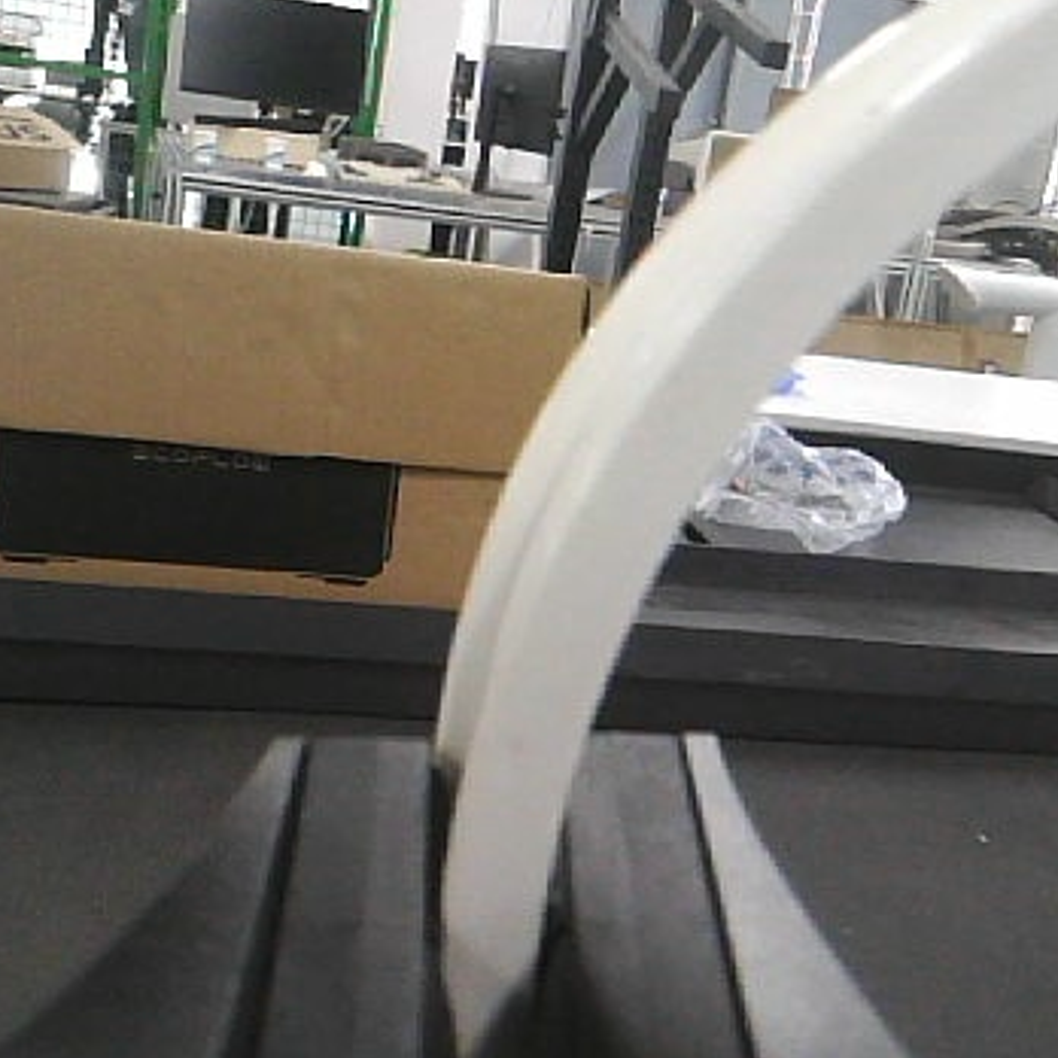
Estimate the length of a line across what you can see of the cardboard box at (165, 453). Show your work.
True span ≈ 20.7 cm
Edges: (149, 581), (193, 232)
Span in pixels = √((193 − 149)² + (581 − 232)²) = 352 px
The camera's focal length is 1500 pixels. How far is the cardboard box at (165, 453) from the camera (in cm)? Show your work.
Distance = focal length × true span / span in pixels = 1500 × 20.7 / 352 = 88.2 cm
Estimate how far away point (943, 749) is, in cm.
100.6
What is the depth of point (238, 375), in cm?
87.2
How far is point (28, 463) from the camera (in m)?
0.857
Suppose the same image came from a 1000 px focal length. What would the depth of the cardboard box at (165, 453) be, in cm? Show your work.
Distance = focal length × true span / span in pixels = 1000 × 20.7 / 352 = 58.8 cm
